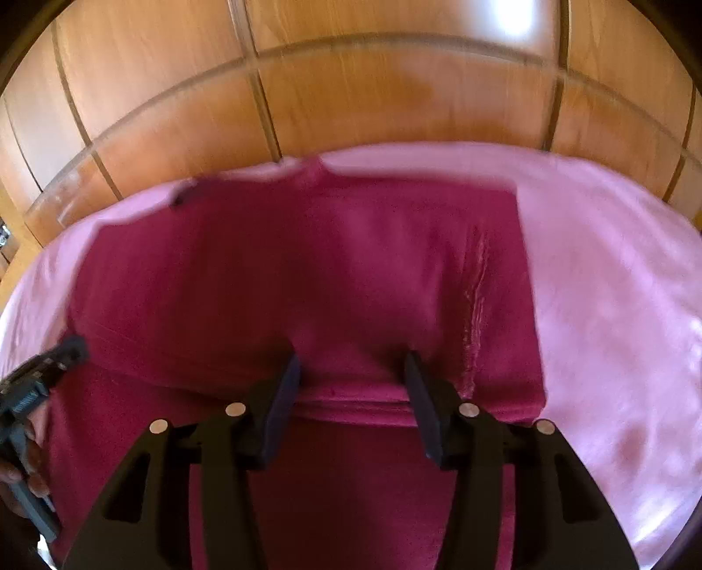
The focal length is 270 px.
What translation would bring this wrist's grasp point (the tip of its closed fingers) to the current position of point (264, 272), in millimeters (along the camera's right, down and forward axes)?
(-47, -47, 11)

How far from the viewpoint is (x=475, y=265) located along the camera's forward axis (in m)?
0.129

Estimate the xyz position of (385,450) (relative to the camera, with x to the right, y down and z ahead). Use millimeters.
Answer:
(15, 67, 100)

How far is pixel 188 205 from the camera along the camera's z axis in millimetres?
179

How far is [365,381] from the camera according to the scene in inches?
4.31

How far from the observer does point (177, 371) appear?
11.7 cm

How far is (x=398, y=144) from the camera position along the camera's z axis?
0.275m

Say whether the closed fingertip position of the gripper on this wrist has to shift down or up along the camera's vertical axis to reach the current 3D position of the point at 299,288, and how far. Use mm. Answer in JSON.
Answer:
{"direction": "up", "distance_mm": 39}

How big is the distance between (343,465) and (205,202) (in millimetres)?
193

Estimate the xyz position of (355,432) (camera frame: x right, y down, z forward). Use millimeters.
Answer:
(2, 61, 106)

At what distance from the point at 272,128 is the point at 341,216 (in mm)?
252

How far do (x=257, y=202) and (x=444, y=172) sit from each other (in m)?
0.174

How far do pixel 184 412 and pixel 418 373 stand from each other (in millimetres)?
117

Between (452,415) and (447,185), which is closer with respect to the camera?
(452,415)

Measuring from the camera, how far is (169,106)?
25.1 centimetres

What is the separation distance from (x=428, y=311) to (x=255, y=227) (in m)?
0.112

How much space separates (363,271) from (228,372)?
83mm

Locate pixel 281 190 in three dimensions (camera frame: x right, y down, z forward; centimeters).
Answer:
(-4.6, -6.9, 17.0)

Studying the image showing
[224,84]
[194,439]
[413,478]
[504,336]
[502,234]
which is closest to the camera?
[194,439]

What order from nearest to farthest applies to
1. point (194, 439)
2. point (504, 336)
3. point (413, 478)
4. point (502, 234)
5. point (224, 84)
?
point (194, 439)
point (413, 478)
point (504, 336)
point (502, 234)
point (224, 84)

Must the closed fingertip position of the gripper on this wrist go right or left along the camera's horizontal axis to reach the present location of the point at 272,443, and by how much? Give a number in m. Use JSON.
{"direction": "left", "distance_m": 0.025}

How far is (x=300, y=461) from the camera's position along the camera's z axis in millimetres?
99

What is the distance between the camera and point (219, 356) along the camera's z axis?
11.9cm

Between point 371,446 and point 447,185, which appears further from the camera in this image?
point 447,185

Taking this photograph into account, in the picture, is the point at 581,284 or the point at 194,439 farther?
the point at 581,284

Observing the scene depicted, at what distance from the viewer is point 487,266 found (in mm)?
129

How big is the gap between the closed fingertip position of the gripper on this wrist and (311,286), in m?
0.045
